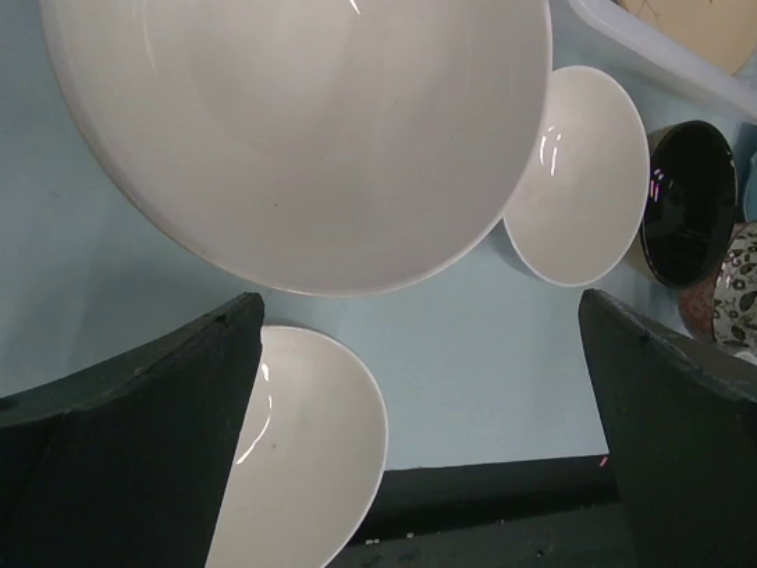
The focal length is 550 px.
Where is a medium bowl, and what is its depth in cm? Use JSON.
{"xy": [576, 178], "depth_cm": 34.4}
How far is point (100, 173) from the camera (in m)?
0.221
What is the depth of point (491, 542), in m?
0.374
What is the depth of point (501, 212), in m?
0.229
